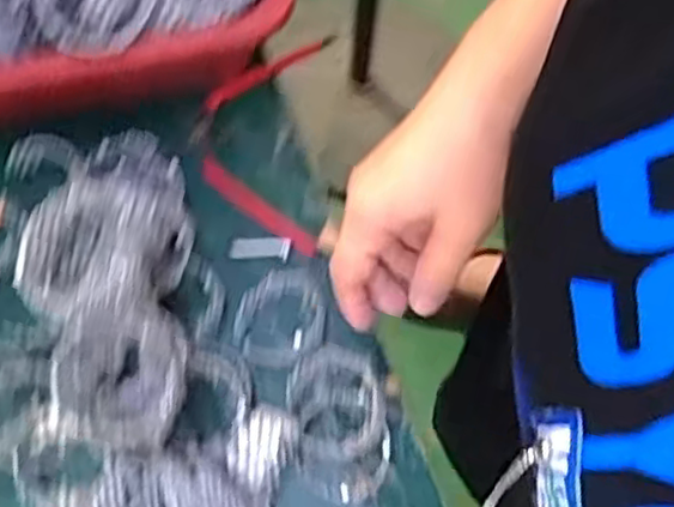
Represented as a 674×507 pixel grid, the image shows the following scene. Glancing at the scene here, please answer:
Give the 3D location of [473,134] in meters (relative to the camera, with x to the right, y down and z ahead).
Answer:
(0.055, -0.048, 0.350)

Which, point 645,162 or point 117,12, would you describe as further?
point 117,12

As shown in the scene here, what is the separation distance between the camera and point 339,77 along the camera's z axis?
1316mm

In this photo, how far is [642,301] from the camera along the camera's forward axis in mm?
209

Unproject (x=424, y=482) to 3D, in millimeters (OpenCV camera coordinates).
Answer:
(56, 148, 521)

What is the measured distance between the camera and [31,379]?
503mm

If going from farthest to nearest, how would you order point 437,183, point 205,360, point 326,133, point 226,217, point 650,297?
point 326,133
point 226,217
point 205,360
point 437,183
point 650,297

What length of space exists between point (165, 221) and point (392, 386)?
0.598 feet

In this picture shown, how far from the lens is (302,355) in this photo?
515mm

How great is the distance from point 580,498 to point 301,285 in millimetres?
330

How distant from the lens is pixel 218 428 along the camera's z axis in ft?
1.535

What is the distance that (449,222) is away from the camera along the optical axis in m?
0.366

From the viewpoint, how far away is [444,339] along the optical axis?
591 millimetres

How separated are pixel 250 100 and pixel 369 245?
24.2cm

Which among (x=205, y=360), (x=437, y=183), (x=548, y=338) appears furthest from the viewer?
(x=205, y=360)

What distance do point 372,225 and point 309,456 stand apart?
17.7 cm

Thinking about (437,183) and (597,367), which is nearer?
(597,367)

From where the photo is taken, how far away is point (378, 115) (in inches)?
54.37

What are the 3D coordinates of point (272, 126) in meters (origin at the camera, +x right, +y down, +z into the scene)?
(-0.047, -0.088, 0.591)

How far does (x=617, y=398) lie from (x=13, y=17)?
418 millimetres

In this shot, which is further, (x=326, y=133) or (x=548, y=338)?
(x=326, y=133)

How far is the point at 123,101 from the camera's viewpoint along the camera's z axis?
577mm

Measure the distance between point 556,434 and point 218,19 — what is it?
356mm
